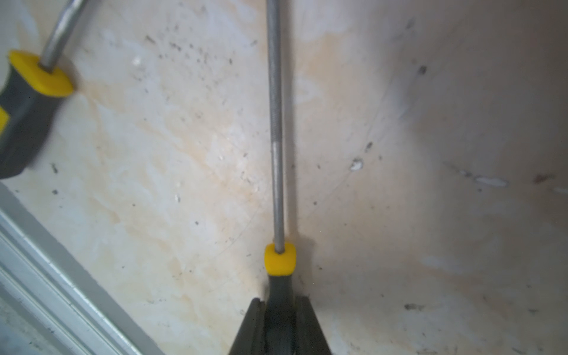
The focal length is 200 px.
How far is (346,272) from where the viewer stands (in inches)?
3.32

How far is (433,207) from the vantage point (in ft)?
0.23

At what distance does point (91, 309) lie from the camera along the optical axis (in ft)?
0.41

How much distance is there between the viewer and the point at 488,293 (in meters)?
0.07

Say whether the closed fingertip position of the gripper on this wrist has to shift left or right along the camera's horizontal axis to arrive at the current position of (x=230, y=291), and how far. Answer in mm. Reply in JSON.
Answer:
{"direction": "left", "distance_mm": 26}

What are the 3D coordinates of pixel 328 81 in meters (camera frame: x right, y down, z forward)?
(0.015, -0.031, 0.064)

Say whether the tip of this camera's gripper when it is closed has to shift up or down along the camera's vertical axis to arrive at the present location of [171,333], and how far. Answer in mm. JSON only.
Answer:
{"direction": "down", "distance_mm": 34}

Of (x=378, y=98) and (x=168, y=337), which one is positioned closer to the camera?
(x=378, y=98)

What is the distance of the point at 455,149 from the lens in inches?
2.48

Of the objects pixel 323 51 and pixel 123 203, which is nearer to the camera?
pixel 323 51

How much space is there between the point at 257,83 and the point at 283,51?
0.01 metres

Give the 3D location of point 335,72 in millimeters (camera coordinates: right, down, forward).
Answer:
(17, -33, 63)

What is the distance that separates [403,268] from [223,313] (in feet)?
0.29

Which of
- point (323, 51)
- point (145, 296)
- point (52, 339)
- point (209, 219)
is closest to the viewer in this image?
point (323, 51)

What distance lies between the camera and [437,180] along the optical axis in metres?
0.07

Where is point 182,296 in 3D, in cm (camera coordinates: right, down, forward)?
(-5.3, 5.7, 10.8)

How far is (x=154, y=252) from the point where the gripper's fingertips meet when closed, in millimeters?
68

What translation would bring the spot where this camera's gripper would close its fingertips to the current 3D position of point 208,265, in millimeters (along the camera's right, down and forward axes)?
(-36, -13, 2)

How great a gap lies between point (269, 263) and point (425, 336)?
75mm

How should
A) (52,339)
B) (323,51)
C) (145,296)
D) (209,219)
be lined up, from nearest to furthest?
1. (323,51)
2. (209,219)
3. (145,296)
4. (52,339)

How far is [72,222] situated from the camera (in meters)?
0.11

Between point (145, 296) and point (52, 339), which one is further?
point (52, 339)

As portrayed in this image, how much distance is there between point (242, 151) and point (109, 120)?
0.06 m

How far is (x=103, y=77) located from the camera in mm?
78

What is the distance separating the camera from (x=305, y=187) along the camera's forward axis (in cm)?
7.6

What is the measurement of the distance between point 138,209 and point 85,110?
0.144ft

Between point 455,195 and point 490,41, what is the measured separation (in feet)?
0.14
